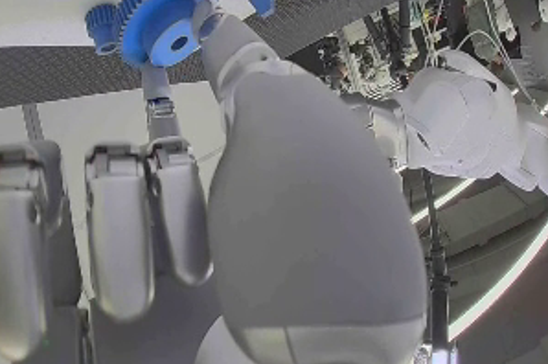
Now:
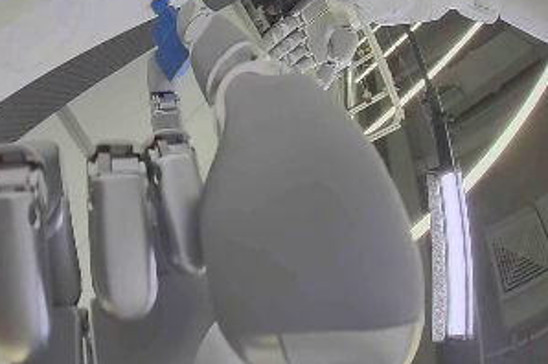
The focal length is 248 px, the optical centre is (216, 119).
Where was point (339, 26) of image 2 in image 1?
[382, 167]
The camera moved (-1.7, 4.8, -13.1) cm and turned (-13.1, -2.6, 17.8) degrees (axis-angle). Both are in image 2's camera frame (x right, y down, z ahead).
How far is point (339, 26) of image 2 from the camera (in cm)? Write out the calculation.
Same point in image 1: (382, 167)
Lens distortion: too large to triangulate
Depth ≈ 31.3 cm
